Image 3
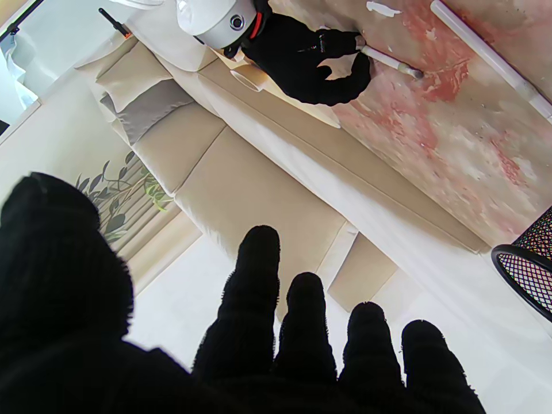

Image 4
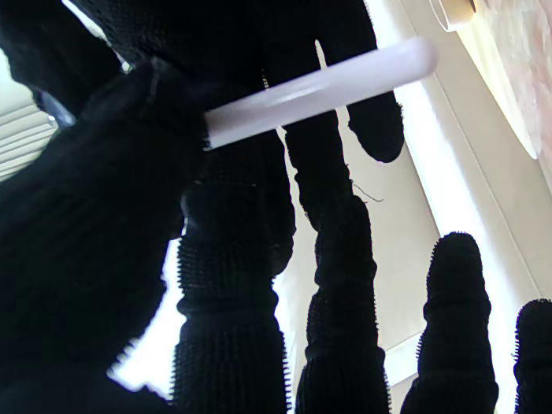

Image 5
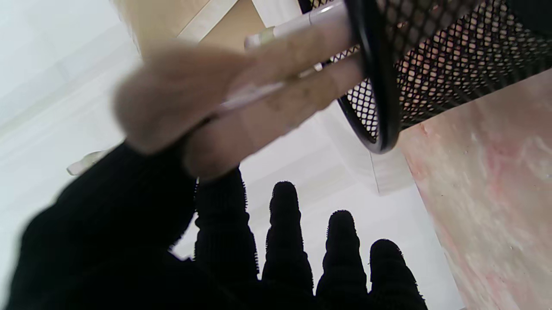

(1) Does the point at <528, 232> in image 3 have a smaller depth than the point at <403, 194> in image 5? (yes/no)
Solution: yes
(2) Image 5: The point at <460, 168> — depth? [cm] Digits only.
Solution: 24.5
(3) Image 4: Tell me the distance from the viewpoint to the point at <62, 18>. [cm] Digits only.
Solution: 11.8
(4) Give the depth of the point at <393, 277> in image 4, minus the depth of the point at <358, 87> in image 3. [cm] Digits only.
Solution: 15.0
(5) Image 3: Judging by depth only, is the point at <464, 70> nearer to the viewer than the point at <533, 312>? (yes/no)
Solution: yes
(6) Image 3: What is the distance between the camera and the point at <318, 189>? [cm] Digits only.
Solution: 62.1
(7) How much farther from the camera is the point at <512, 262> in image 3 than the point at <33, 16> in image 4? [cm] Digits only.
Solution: 9.1
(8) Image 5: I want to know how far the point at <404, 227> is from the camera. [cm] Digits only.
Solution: 42.2
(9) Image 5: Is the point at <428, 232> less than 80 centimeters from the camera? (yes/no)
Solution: yes
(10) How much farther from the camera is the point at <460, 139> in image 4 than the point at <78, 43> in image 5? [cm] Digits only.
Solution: 14.2
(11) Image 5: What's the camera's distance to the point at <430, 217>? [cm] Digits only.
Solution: 40.5
